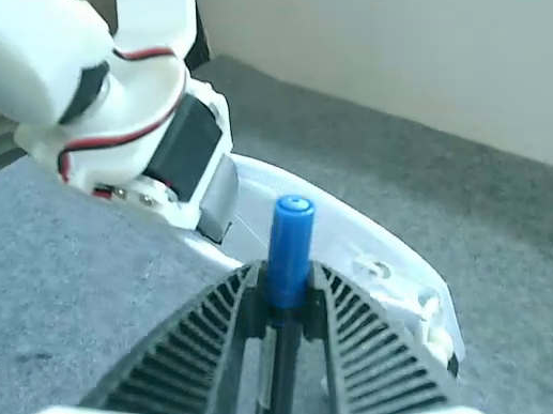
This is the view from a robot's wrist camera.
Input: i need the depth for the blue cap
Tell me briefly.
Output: Looks like 115 mm.
